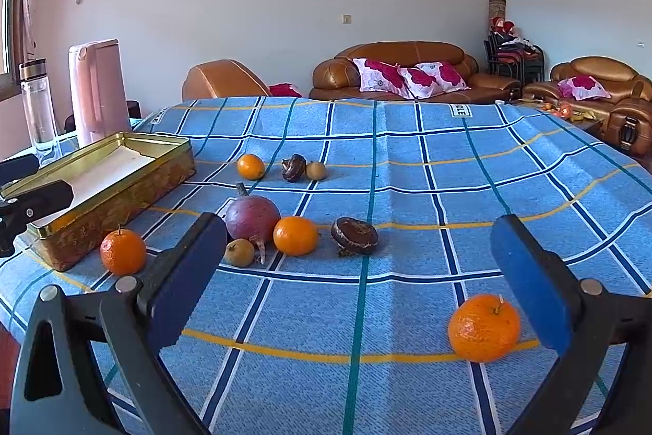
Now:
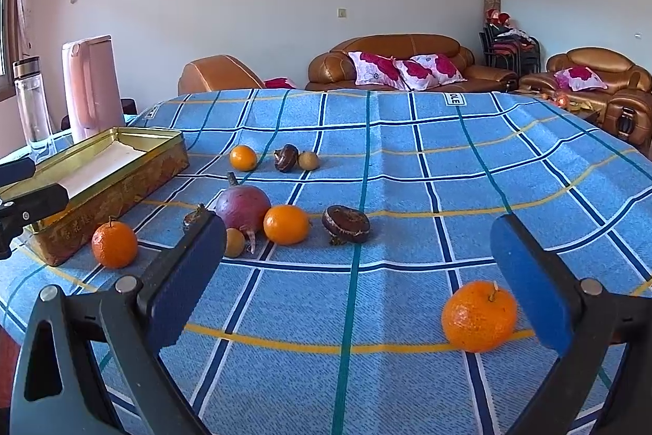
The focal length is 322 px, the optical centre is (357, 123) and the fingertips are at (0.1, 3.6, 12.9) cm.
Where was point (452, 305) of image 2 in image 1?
[458, 318]
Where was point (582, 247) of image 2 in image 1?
[583, 261]
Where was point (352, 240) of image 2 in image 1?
[360, 252]
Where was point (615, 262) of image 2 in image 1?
[615, 275]
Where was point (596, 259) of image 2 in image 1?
[596, 272]
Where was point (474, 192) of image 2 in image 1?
[479, 205]
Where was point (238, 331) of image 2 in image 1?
[249, 340]
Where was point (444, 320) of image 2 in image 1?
[450, 331]
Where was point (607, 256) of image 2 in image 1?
[607, 269]
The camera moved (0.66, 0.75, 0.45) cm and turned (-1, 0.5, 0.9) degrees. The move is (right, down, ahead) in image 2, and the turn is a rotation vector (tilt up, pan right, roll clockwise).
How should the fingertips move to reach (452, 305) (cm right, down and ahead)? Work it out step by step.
In image 1: (458, 318)
Lens distortion: too large to triangulate
Depth: about 16.1 cm
Right of the camera: about 5.6 cm
Down from the camera: about 10.7 cm
Offset = (right, down, depth) - fingertips = (5.6, 10.7, 16.1) - (0.1, 3.6, 12.9) = (5.5, 7.1, 3.2) cm
If I closed now, would that point be between the fingertips? no
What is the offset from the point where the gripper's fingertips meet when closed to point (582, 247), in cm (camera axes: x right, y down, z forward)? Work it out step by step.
In image 1: (583, 261)
Lens distortion: too large to triangulate
Depth: about 21.5 cm
Right of the camera: about 19.8 cm
Down from the camera: about 10.9 cm
Offset = (right, down, depth) - fingertips = (19.8, 10.9, 21.5) - (0.1, 3.6, 12.9) = (19.7, 7.3, 8.6) cm
If I closed now, would that point be between the fingertips? no
